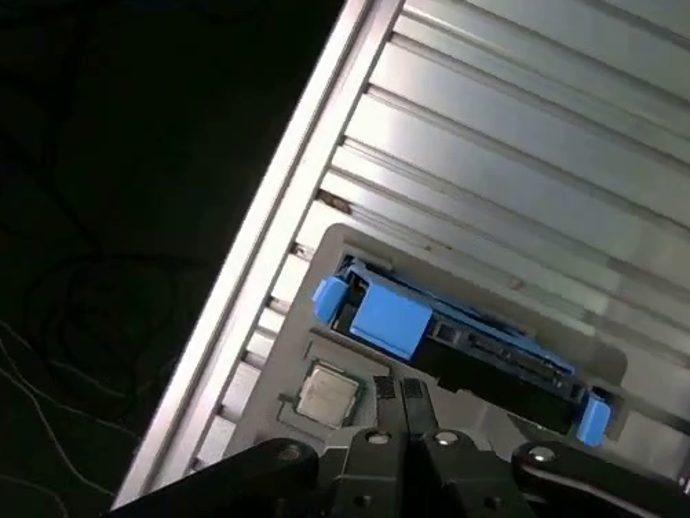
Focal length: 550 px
### Please say whether the disk appears left or right of the small chip in the photo.
Options: right | left
right

### If you use the pale grey fixture plate @ (336,256) as a reference, is the disk on the left or the right in the photo?
Options: left | right
right

### The pale grey fixture plate @ (336,256) is staying where it is; to get the disk there, must it go farther from the camera or closer to it?
Options: farther | closer
farther

### versus the disk, is the small chip farther or closer in camera depth?
Options: closer | farther
farther

### In the robot's view, is the small chip narrower than 6.8 centimeters?
Options: No | Yes
Yes

### Taking the pale grey fixture plate @ (336,256) as the starting point, is the small chip up or down in the frame?
Options: down | up
down

